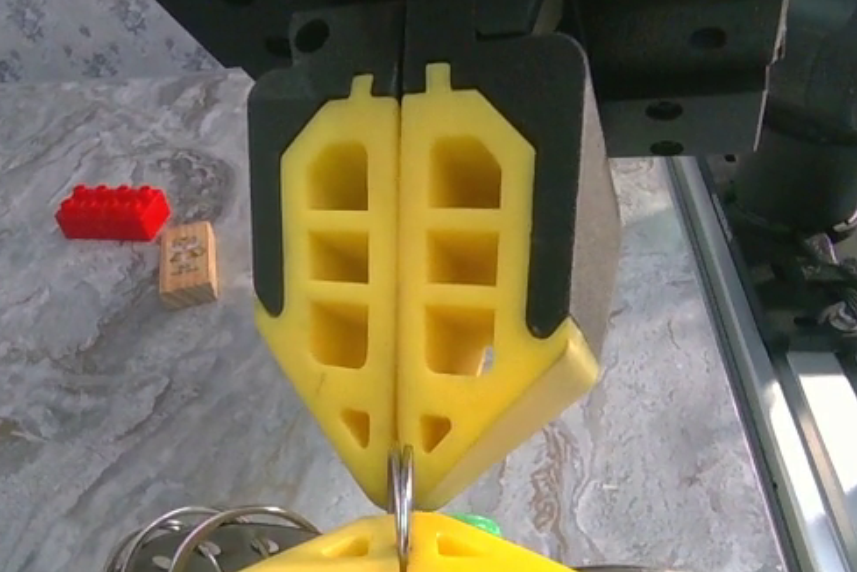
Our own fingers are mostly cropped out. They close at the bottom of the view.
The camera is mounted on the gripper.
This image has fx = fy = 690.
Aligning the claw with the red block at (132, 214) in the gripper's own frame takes 167 millimeters to the left and 68 millimeters down.
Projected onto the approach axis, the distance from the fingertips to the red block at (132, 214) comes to 341 millimeters.
